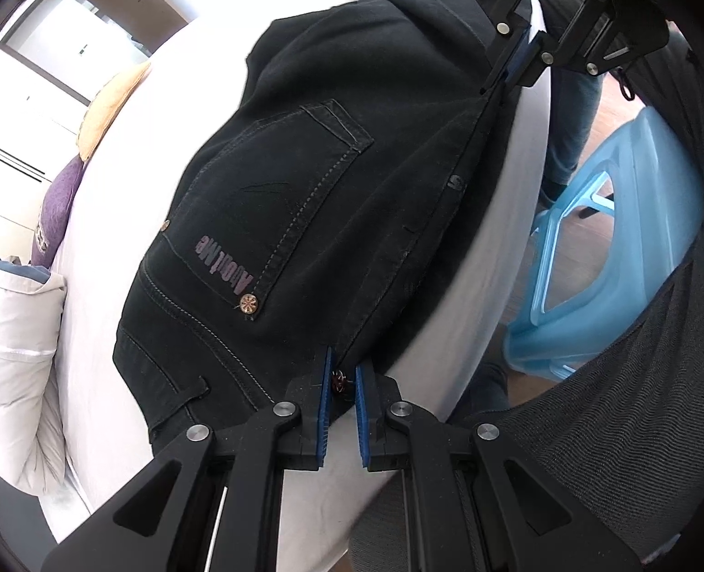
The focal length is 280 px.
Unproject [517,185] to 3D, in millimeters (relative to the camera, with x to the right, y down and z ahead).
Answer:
(96, -58, 135)

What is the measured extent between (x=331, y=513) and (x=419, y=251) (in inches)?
5.66

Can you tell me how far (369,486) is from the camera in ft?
0.375

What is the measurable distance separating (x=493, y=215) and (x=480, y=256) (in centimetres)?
2.6

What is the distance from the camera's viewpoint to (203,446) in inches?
2.38

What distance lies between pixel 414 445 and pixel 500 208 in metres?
0.127

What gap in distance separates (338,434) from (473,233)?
0.399 feet

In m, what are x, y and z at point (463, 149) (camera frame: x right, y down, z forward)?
(0.060, -0.072, 0.129)

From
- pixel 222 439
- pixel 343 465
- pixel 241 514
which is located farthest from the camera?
pixel 343 465

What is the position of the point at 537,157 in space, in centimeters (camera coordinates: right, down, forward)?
(12.0, -8.2, 13.9)

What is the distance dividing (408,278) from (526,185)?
0.095 m

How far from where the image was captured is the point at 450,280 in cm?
13.2

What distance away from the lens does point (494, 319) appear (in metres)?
0.127

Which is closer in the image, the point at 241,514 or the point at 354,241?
the point at 241,514

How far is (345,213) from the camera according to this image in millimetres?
147

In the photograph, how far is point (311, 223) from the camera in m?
0.152

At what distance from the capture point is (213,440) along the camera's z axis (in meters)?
0.065

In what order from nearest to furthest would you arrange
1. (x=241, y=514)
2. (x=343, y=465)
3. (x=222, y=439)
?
1. (x=241, y=514)
2. (x=222, y=439)
3. (x=343, y=465)

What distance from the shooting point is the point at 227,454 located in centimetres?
6.2

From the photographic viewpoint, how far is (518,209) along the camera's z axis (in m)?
0.133

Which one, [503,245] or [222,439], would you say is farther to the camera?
[503,245]

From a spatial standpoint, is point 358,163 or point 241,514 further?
point 358,163

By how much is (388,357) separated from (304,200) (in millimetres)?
98
